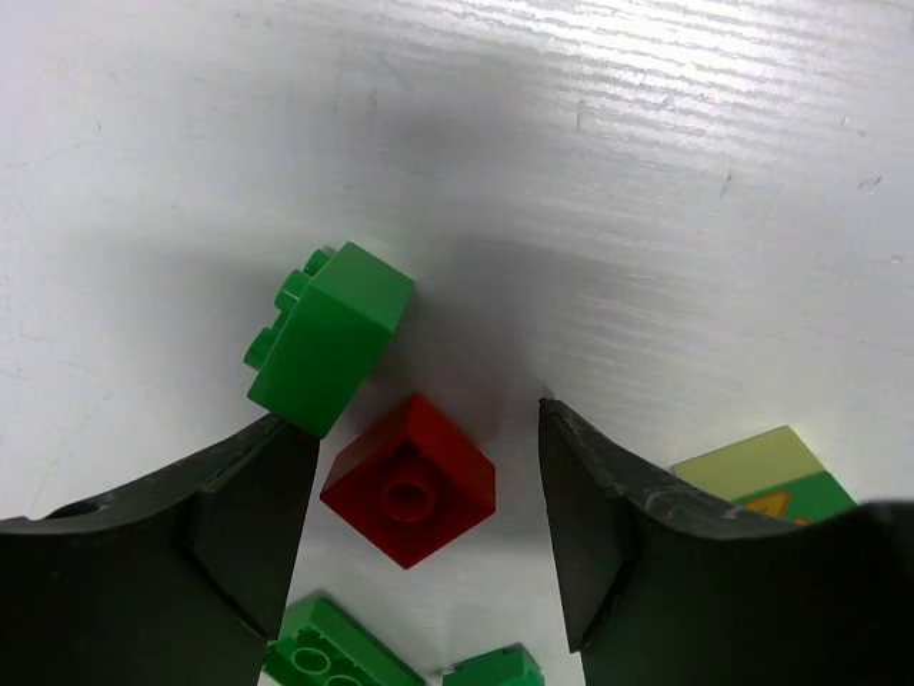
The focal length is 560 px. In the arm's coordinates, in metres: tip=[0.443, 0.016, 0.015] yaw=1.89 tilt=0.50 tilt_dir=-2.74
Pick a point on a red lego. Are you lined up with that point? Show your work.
Red lego: pixel (414, 485)
Going straight down, the gripper lands at: (426, 411)
Offset right in the picture ≈ -0.001 m
Offset up in the picture ≈ -0.010 m
Picture right, in the arm's axes = (cos(yaw), sin(yaw)) = (cos(1.89), sin(1.89)) = (-0.314, 0.949)
Picture up, in the arm's axes = (-sin(yaw), cos(yaw)) = (-0.949, -0.314)
Move = offset right * picture right + offset up * picture up = -0.001 * (-0.314, 0.949) + (-0.010) * (-0.949, -0.314) = (0.010, 0.002) m
Goal = tip + move = (0.443, 0.016) + (0.010, 0.002) = (0.453, 0.018) m
Length of the move = sqrt(0.010^2 + 0.002^2) = 0.010 m
Lined up (within 0.02 m)? 0.010 < 0.02, so yes
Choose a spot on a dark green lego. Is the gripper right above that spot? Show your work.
Dark green lego: pixel (340, 306)
Going straight down, the gripper lands at: (426, 411)
Offset right in the picture ≈ -0.013 m
Offset up in the picture ≈ 0.038 m
Picture right, in the arm's axes = (cos(yaw), sin(yaw)) = (cos(1.89), sin(1.89)) = (-0.314, 0.949)
Picture up, in the arm's axes = (-sin(yaw), cos(yaw)) = (-0.949, -0.314)
Move = offset right * picture right + offset up * picture up = -0.013 * (-0.314, 0.949) + 0.038 * (-0.949, -0.314) = (-0.032, -0.024) m
Goal = tip + move = (0.443, 0.016) + (-0.032, -0.024) = (0.411, -0.008) m
Length of the move = sqrt((-0.032)^2 + (-0.024)^2) = 0.040 m
Lined up (within 0.02 m)? 0.040 >= 0.02, so no
